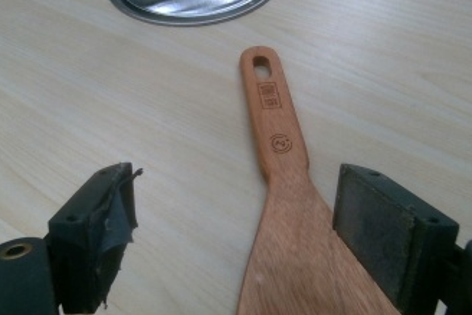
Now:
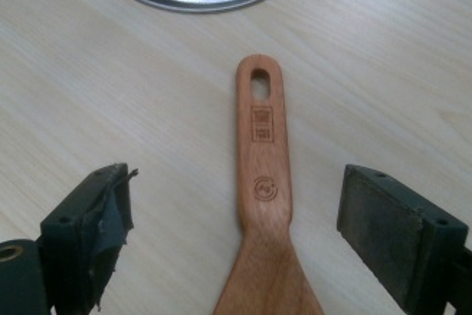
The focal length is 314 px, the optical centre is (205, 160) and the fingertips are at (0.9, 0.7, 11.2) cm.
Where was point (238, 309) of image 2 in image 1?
[274, 245]
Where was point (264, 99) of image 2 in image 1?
[267, 78]
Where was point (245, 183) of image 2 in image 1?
[262, 141]
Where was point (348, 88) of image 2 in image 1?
[338, 65]
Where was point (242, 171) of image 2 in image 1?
[258, 133]
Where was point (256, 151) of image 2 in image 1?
[267, 115]
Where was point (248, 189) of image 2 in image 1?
[265, 145]
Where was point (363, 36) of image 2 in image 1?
[343, 27]
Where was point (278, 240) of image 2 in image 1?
[300, 183]
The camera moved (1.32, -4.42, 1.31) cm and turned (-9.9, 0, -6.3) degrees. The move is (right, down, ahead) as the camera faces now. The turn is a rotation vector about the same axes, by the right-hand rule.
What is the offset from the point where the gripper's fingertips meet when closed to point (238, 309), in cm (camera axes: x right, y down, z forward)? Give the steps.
Match in image 1: (274, 245)
Lens distortion: small
With the camera's turn undone = (274, 245) rotated by (9.9, 0, 6.3) degrees = (265, 196)
Parallax in y = 196 - 309 = -113 px
Pixels from centre = 196 - 160 = 36 px
Depth = (focal length · move down - pixels from centre · move ahead) / parallax = (314 · (-4.42) - 36 · 1.31) / (-113) = (-1387.88 - 47.16) / (-113) = -1435.04 / (-113) = 12.7 cm
Right of the camera = (x - centre x) · depth / focal length = (238 - 205) · 12.7 / 314 = 1.3 cm
Down from the camera = (y - centre y) · depth / focal length = (309 - 160) · 12.7 / 314 = 6.0 cm
Offset = (right, down, depth) - fingertips = (1.3, 6.0, 12.7) - (0.9, 0.7, 11.2) = (0.4, 5.3, 1.5) cm
Between the fingers? no
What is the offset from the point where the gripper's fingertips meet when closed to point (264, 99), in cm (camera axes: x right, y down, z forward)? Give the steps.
Match in image 1: (267, 78)
Lens distortion: small
With the camera's turn undone = (267, 78) rotated by (9.9, 0, 6.3) degrees = (283, 25)
Parallax in y = 25 - 99 = -74 px
Pixels from centre = 25 - 160 = -135 px
Depth = (focal length · move down - pixels from centre · move ahead) / parallax = (314 · (-4.42) - (-135) · 1.31) / (-74) = (-1387.88 - (-176.85)) / (-74) = -1211.03 / (-74) = 16.4 cm
Right of the camera = (x - centre x) · depth / focal length = (264 - 205) · 16.4 / 314 = 3.1 cm
Down from the camera = (y - centre y) · depth / focal length = (99 - 160) · 16.4 / 314 = -3.2 cm
Offset = (right, down, depth) - fingertips = (3.1, -3.2, 16.4) - (0.9, 0.7, 11.2) = (2.2, -3.9, 5.2) cm
Between the fingers? no
